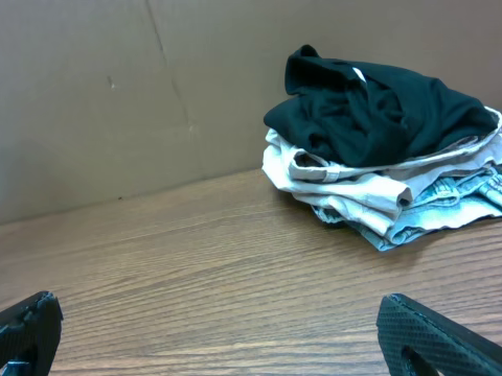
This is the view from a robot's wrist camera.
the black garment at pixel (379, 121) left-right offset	0.160 metres to the right.
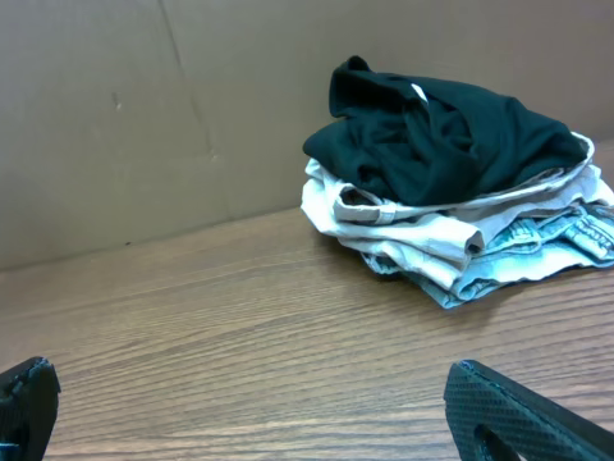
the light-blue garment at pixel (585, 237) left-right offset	0.280 metres to the right.
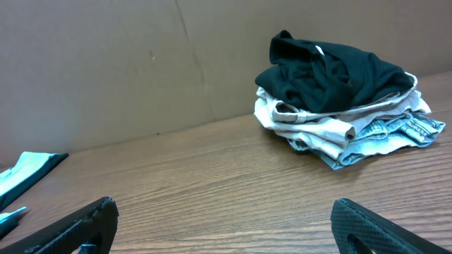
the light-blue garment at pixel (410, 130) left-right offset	0.282 metres to the right.
